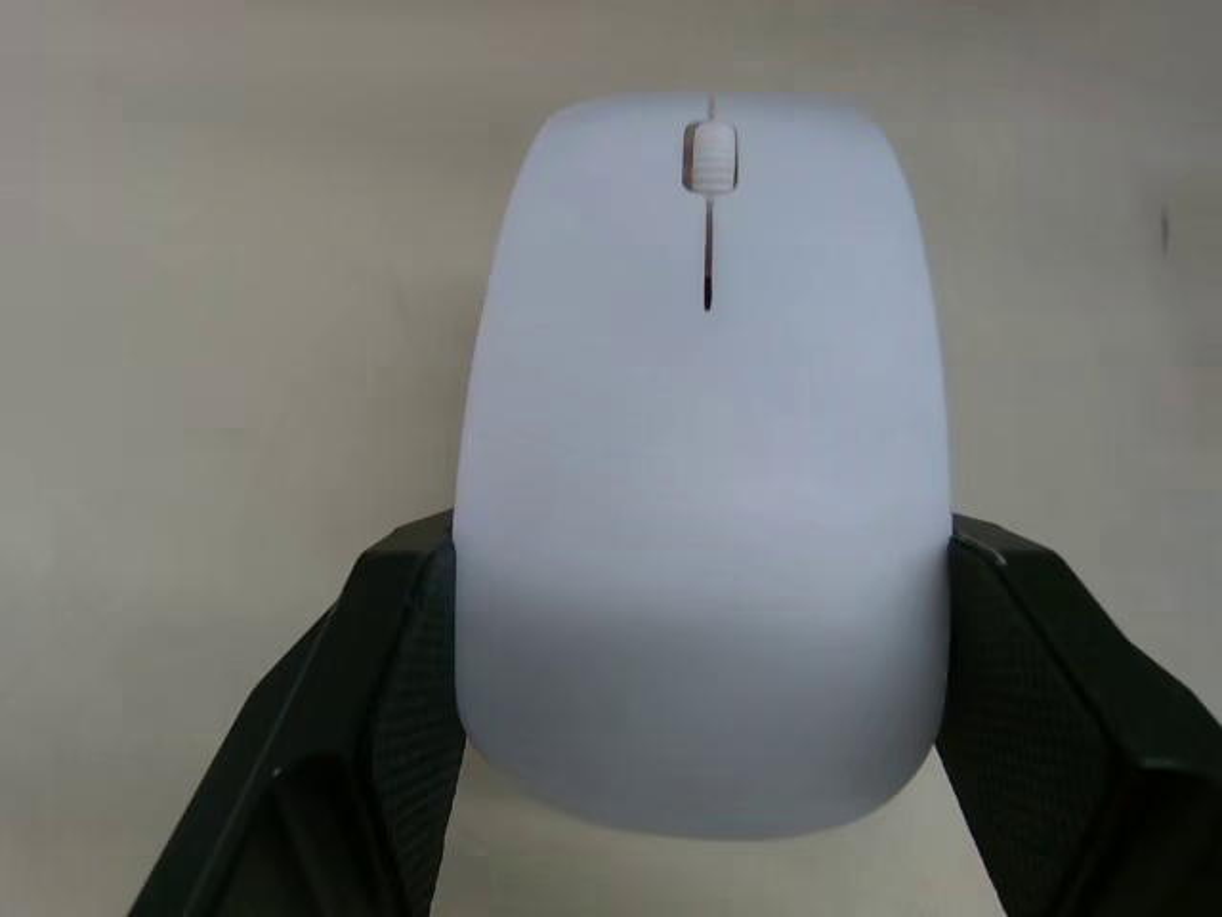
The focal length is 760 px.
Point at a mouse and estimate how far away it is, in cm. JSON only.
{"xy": [701, 495], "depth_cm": 7.8}
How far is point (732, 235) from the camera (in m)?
0.093
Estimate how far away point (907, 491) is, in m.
0.080
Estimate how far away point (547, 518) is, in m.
0.079
